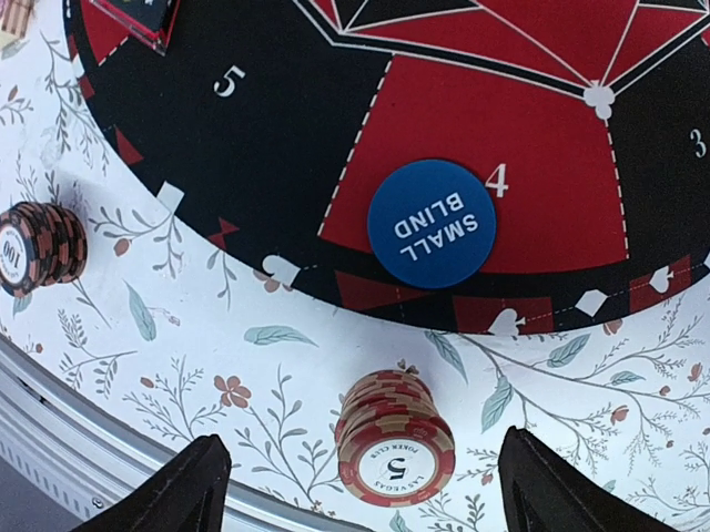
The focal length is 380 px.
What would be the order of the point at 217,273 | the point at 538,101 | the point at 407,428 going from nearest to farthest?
the point at 407,428
the point at 538,101
the point at 217,273

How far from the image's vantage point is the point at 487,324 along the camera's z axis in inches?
5.83

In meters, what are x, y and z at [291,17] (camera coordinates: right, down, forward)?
(-0.027, -0.100, 0.130)

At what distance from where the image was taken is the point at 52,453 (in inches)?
7.36

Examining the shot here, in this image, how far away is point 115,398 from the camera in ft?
0.56

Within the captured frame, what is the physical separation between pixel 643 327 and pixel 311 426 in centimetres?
16.8

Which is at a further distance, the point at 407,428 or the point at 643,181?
the point at 643,181

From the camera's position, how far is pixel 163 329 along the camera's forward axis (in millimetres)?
160

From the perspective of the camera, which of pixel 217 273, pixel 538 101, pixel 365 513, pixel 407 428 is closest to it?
pixel 407 428

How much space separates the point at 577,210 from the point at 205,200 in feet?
0.50

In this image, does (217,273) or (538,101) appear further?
(217,273)

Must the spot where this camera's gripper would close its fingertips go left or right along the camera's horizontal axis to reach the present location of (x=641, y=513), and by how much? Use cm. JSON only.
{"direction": "right", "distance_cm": 5.3}

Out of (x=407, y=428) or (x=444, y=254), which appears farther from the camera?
(x=444, y=254)

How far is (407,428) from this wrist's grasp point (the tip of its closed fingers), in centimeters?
2.0

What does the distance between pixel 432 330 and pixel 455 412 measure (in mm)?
43

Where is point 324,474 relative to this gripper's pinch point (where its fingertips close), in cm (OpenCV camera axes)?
(-1.8, 5.4, 7.6)

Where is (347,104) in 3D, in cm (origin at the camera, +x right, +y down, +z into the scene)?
(-0.4, -6.0, 13.6)

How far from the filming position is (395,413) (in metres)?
0.11

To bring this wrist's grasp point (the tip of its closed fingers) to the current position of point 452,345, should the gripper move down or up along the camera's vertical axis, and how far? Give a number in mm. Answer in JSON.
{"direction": "up", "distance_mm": 18}

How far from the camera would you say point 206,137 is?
0.14 metres

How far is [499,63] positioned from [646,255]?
10.7 cm

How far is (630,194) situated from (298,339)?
158 mm

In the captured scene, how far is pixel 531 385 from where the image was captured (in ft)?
0.51

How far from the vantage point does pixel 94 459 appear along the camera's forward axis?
183 millimetres

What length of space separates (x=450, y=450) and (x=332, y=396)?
0.213 feet

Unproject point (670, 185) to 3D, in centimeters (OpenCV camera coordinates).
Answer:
(14.5, -3.6, 13.1)

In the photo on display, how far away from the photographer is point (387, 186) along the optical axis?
13.7 cm
